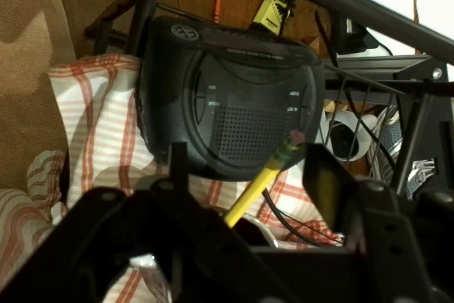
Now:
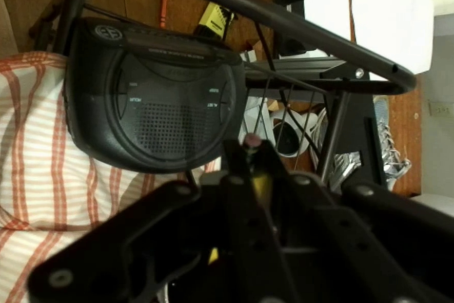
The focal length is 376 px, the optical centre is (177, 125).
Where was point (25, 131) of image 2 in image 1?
[96, 135]
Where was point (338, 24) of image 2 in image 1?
hidden
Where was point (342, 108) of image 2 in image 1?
[423, 112]
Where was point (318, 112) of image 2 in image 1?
[377, 114]
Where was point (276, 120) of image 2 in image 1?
[332, 122]
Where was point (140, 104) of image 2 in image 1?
[218, 108]
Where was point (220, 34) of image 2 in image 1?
[276, 32]
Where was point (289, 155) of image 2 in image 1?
[345, 159]
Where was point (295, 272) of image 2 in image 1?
on the gripper
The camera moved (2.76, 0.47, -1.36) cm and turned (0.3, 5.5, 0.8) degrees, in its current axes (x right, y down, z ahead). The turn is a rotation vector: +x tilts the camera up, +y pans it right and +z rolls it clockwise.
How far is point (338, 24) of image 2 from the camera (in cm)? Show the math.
Match in image 1: hidden, so can't triangulate
Depth by eye ≈ 83.4 cm
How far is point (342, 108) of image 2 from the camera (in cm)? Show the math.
Match in image 1: (423, 112)
Lens distortion: small
Without the rotation = (423, 112) rotated by (-0.3, -5.5, -0.8) degrees = (374, 112)
Disparity in x = 374 − 342 = 32 px
Pixels from centre = 374 − 177 = 197 px
Depth = (focal length × move right − pixels from centre × move ahead) / disparity = (376 × 2.76 − 197 × (-1.36)) / 32 = (1037.76 − (-267.92)) / 32 = 1305.68 / 32 = 40.8 cm
